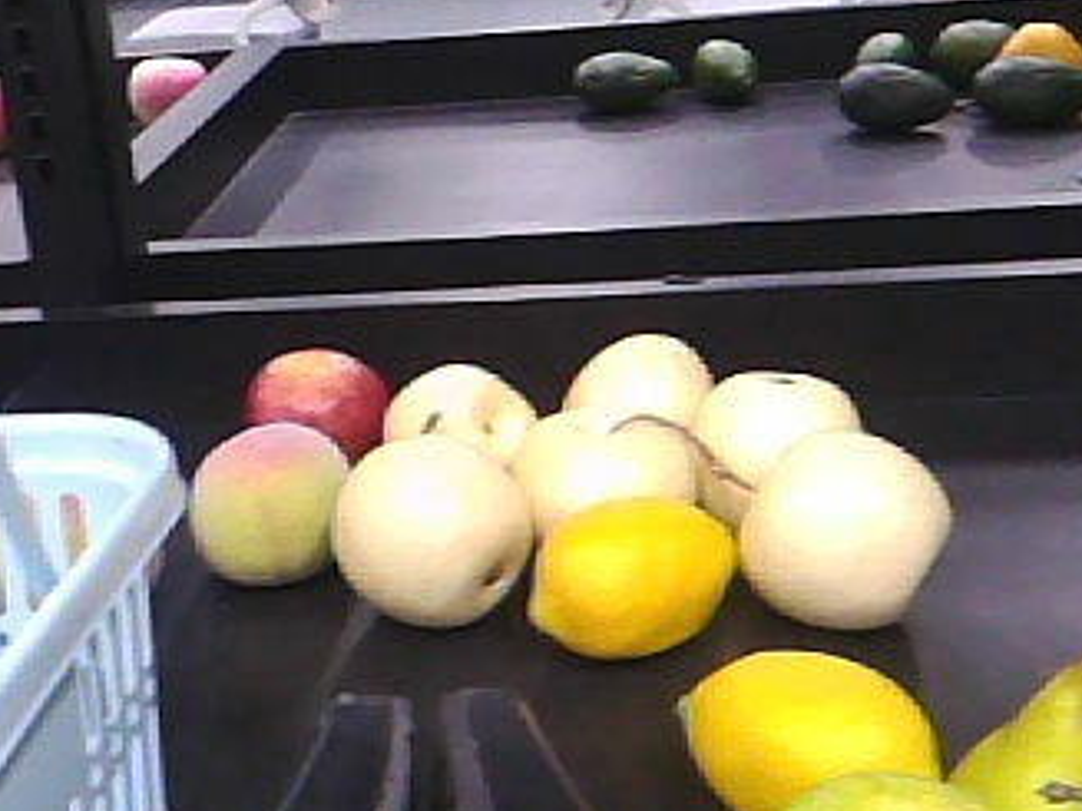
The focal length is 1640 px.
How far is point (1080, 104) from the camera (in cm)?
139.2
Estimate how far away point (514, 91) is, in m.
1.680
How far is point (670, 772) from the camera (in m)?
0.601
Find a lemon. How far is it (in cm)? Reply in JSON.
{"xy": [785, 723], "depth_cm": 53.3}
